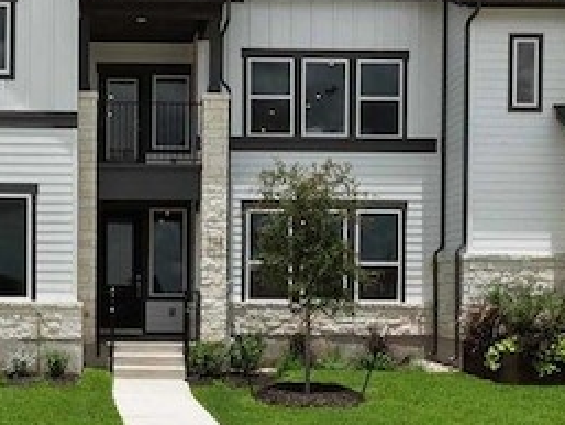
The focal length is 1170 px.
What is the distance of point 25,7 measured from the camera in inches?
762

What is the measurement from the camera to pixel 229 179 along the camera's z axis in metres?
21.8

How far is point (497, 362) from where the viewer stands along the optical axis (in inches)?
768

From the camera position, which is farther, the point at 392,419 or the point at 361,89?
the point at 361,89

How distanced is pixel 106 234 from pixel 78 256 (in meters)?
3.49

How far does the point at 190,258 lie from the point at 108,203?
1.97 meters

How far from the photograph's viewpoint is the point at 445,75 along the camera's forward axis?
22.3 metres

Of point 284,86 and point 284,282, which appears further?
point 284,86

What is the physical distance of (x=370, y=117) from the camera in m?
22.4

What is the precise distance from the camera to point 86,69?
20377 millimetres

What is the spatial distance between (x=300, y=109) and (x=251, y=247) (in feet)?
9.14

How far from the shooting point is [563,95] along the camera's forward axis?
21.6 metres

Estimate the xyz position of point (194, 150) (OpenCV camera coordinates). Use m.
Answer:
(-1.66, -1.16, 21.88)

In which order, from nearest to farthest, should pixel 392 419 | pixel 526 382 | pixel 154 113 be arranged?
pixel 392 419, pixel 526 382, pixel 154 113

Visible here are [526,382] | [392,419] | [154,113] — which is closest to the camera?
[392,419]

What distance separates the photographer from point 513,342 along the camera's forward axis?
19.3m

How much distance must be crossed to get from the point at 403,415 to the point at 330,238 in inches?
110

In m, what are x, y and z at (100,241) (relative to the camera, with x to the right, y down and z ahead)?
(-3.69, 0.58, 23.45)

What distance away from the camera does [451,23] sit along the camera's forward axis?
72.5 feet

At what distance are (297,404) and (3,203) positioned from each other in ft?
21.1

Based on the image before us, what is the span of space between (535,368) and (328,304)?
378 centimetres

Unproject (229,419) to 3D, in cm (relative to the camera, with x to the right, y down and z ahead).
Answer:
(-70, 270, 1541)

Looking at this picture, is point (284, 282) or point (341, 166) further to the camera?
point (341, 166)
